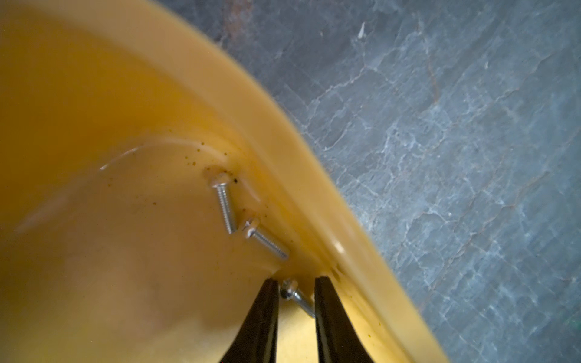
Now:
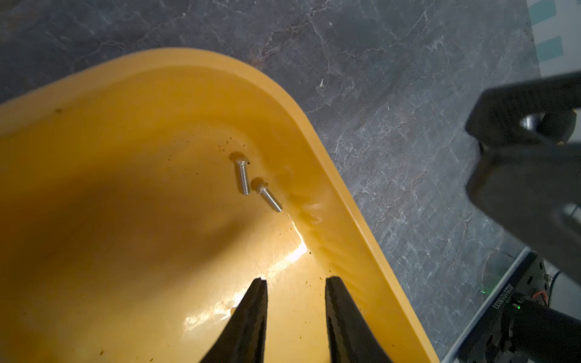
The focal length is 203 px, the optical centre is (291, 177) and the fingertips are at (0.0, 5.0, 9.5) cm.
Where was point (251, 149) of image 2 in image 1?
[236, 160]
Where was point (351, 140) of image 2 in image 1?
[413, 129]
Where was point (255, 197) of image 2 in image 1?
[245, 241]
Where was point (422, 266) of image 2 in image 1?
[522, 319]
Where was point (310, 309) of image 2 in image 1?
out of view
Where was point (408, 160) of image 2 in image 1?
[515, 155]
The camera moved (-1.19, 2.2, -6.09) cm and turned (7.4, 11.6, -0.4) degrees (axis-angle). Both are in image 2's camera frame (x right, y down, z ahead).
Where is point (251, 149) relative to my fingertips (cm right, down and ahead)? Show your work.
In image 1: (236, 160)
Lens distortion: small
With the camera's turn undone = (236, 160) rotated by (-7.4, -11.6, 0.4) degrees = (189, 185)
Parallax in x = 189 - 251 = -62 px
Pixels from centre = 189 - 291 = -102 px
Depth = (focal length × move right - pixels from centre × move ahead) / parallax = (203 × (-1.19) - (-102) × (-6.09)) / (-62) = (-241.57 - 621.18) / (-62) = -862.75 / (-62) = 13.9 cm
Right of the camera = (x - centre x) × depth / focal length = (251 - 291) × 13.9 / 203 = -2.7 cm
Down from the camera = (y - centre y) × depth / focal length = (149 - 177) × 13.9 / 203 = -1.9 cm
From the fingertips = (right, down, depth) - fingertips = (-2.7, -1.9, 13.9) - (0.0, 5.0, 9.5) = (-2.7, -6.9, 4.4) cm
Between the fingers? no
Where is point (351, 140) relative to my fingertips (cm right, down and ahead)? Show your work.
In image 1: (413, 129)
Lens distortion: small
With the camera's turn undone = (413, 129) rotated by (-7.4, -11.6, 0.4) degrees = (361, 160)
Parallax in y = 160 - 140 = 20 px
Pixels from centre = 160 - 177 = -17 px
Depth = (focal length × move down - pixels from centre × move ahead) / parallax = (203 × 2.2 - (-17) × (-6.09)) / 20 = (446.6 - 103.53) / 20 = 343.07 / 20 = 17.2 cm
Right of the camera ≈ 5.0 cm
Down from the camera ≈ -2.9 cm
From the fingertips = (right, down, depth) - fingertips = (5.0, -2.9, 17.2) - (0.0, 5.0, 9.5) = (5.0, -7.9, 7.7) cm
Between the fingers? no
